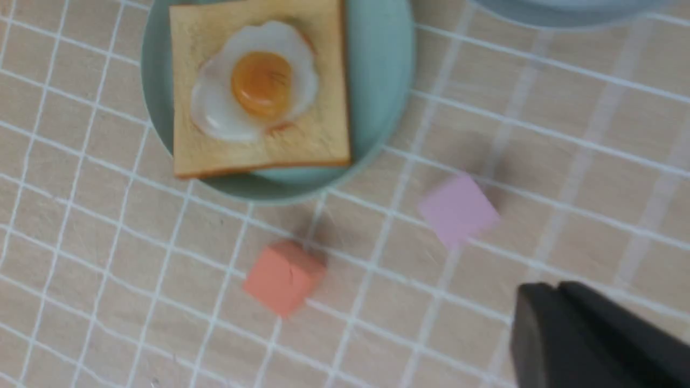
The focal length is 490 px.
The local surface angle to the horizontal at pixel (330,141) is 4 deg.
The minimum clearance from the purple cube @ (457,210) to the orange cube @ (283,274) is 3.0 inches.
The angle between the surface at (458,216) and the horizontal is 2 deg.
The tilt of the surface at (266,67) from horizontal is 16 deg.
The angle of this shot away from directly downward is 15 deg.
